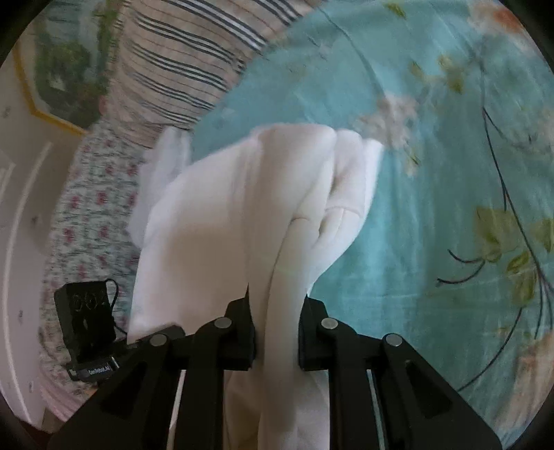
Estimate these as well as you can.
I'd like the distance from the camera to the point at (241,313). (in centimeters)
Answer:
About 8.9 cm
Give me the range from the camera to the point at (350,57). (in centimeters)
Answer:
About 15.6 cm
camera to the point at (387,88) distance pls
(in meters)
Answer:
About 0.129 m
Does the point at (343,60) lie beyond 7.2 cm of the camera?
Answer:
Yes
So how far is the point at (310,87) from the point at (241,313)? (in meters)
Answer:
About 0.228 m
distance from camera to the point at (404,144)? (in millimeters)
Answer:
About 114 mm
